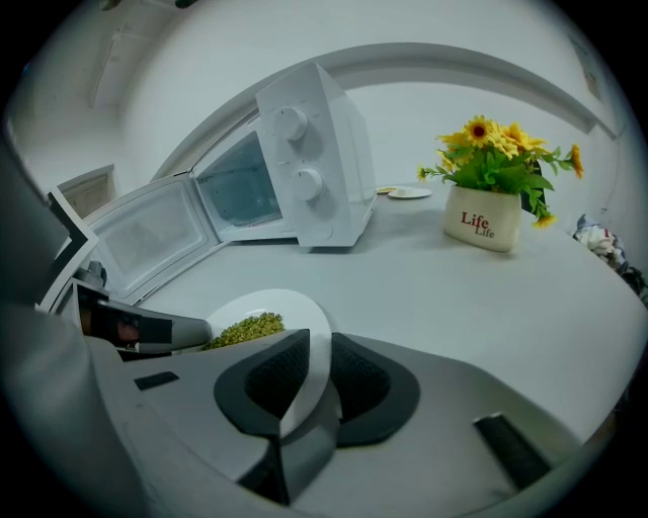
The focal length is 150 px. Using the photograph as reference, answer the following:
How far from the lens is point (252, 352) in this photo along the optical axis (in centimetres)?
7.0

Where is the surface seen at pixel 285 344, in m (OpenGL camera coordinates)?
(-0.023, -0.052, -0.083)

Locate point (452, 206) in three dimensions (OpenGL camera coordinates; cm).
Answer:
(19.7, 7.7, -18.5)

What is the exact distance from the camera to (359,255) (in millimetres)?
224

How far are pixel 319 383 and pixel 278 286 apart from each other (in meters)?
0.138

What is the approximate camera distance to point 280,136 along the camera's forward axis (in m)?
0.148

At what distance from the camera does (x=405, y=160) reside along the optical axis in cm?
69.6

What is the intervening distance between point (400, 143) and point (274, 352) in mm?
991

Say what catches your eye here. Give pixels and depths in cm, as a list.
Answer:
- plate (288, 303): 14.5 cm

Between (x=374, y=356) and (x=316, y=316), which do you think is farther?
(x=316, y=316)

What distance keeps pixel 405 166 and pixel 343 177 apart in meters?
0.811

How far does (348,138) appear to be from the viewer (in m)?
0.180

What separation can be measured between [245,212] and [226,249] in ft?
0.548

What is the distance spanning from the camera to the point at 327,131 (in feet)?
0.463

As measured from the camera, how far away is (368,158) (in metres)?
0.317

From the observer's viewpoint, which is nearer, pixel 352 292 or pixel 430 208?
pixel 352 292

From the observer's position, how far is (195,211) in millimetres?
354

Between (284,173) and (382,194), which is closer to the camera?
(284,173)
